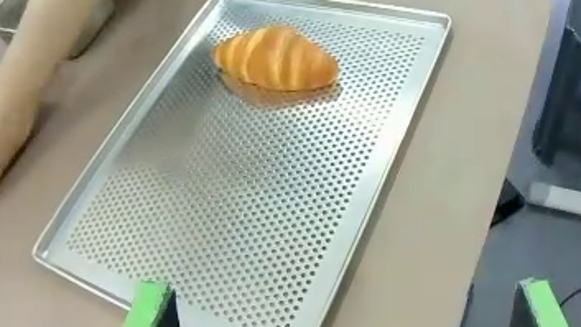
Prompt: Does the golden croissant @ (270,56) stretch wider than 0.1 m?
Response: No.

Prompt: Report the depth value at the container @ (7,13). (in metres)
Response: 0.769 m.

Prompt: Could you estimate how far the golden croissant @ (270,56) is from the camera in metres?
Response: 0.592 m.

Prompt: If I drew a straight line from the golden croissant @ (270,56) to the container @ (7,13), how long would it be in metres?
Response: 0.467 m.

